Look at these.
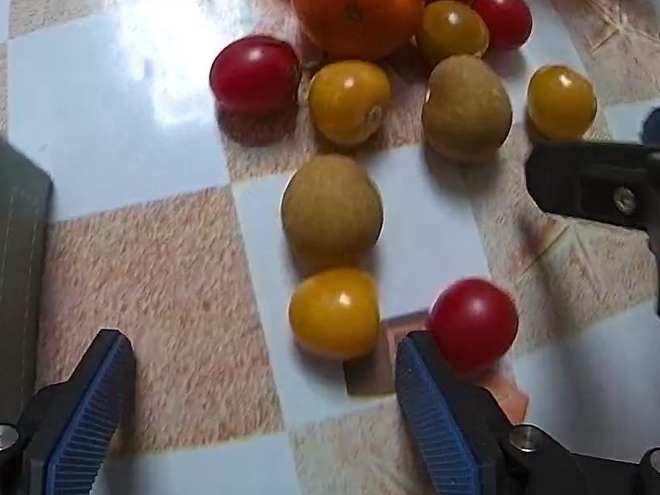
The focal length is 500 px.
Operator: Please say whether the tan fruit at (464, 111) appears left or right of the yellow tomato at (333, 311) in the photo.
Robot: Right
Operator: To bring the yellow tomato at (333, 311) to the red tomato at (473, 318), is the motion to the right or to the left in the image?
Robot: Right
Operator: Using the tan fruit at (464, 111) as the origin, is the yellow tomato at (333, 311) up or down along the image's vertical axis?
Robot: Down
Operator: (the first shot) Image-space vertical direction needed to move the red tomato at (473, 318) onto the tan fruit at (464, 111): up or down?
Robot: Up
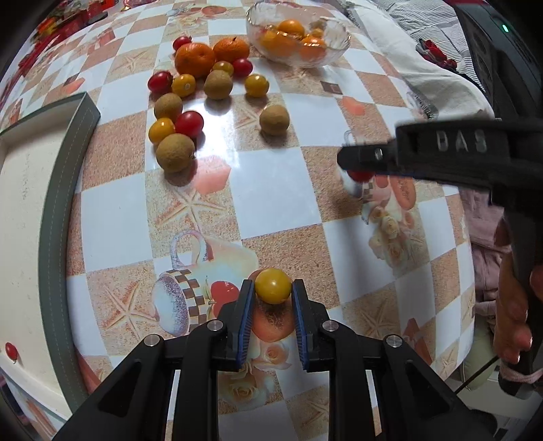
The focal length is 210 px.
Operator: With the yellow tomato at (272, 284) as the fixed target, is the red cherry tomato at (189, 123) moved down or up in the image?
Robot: Down
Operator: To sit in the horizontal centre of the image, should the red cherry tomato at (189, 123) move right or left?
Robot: Right
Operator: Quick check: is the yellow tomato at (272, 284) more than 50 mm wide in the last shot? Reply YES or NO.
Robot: NO
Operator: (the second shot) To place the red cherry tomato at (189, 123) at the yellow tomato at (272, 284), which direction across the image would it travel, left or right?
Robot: Right
